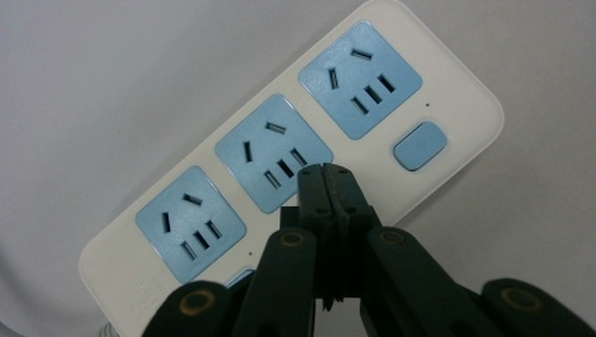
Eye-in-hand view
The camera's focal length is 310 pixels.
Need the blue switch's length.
1.8 centimeters.
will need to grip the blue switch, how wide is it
1.2 centimeters.
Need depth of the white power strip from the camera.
11.4 centimeters.
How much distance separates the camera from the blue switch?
10.8 centimeters.
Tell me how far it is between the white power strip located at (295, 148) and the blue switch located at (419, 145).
4.4 centimeters.
